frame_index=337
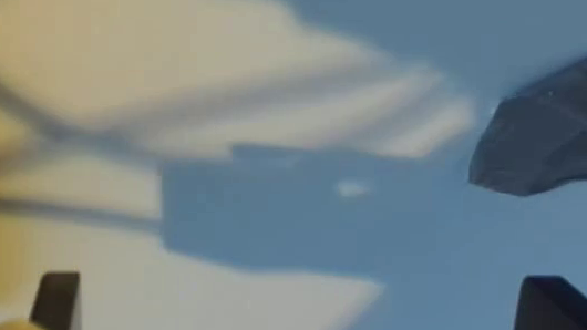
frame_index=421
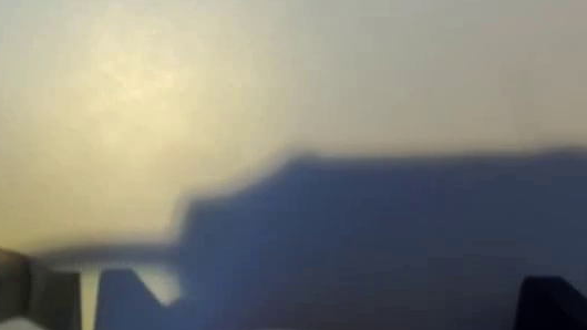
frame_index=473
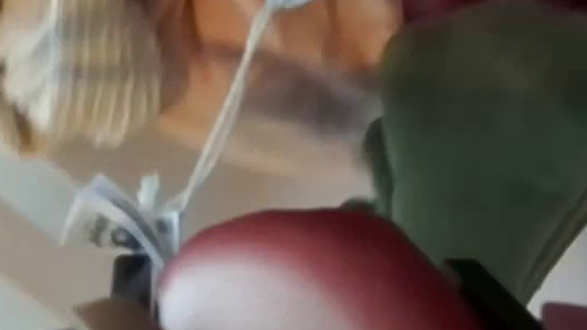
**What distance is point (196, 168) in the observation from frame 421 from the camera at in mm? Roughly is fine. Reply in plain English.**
The depth is 171 mm.

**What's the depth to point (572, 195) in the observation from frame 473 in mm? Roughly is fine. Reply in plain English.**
It's roughly 178 mm from the lens.

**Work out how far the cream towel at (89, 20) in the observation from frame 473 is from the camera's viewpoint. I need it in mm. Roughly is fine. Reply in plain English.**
225 mm from the camera.

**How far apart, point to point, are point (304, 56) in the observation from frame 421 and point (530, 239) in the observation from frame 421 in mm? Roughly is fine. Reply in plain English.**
Roughly 57 mm in a straight line.

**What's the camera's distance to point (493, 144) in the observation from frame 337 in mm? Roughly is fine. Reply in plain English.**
The camera is 261 mm from point (493, 144) in the observation from frame 337.

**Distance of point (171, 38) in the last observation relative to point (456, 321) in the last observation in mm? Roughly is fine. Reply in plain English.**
About 153 mm apart.

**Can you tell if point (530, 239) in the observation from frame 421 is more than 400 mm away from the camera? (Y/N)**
N

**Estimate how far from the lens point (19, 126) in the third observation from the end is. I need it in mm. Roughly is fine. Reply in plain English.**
I'd estimate 246 mm.

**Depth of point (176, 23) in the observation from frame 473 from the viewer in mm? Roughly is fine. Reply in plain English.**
I'd estimate 253 mm.

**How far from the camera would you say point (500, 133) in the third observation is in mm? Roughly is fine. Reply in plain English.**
That's 184 mm.

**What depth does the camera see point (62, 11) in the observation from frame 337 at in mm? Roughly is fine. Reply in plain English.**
Estimated at 232 mm.

